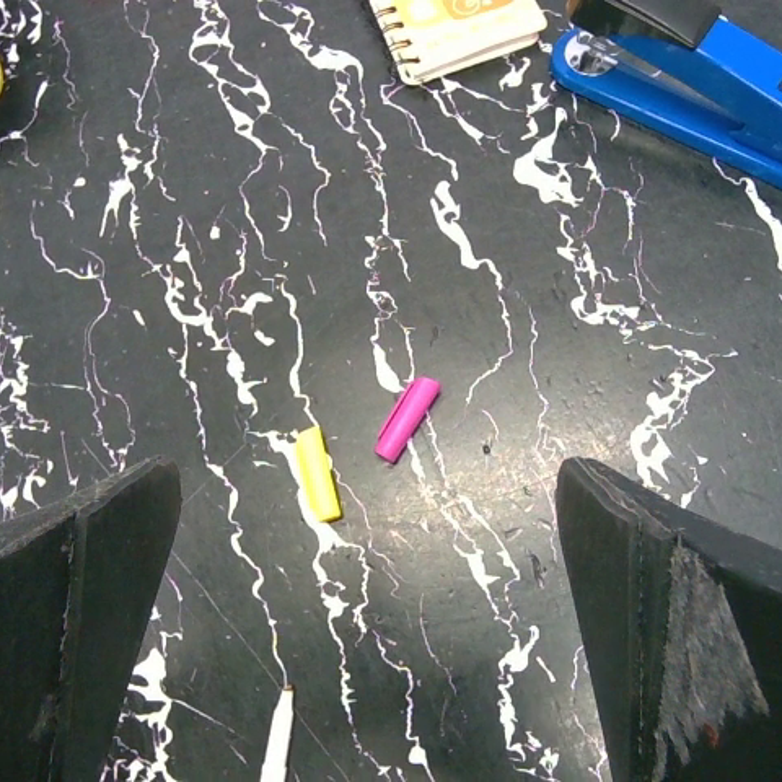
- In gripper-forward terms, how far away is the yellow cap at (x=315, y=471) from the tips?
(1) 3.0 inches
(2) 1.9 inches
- (1) 3.0 inches
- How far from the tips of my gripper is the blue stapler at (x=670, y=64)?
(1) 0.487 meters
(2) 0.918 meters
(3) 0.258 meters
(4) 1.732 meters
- (3) 0.258 meters
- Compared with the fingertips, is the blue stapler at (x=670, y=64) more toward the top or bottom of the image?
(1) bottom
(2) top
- (2) top
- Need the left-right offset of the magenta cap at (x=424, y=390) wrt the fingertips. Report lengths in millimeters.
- Right 20 millimeters
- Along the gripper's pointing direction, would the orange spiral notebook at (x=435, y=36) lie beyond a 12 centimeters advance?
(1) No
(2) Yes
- (2) Yes
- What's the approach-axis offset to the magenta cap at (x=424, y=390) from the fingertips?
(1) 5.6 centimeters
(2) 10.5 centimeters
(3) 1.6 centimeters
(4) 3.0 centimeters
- (2) 10.5 centimeters
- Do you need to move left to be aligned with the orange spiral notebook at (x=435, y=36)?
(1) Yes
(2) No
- (2) No
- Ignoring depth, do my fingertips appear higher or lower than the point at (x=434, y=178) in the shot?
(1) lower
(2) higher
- (1) lower
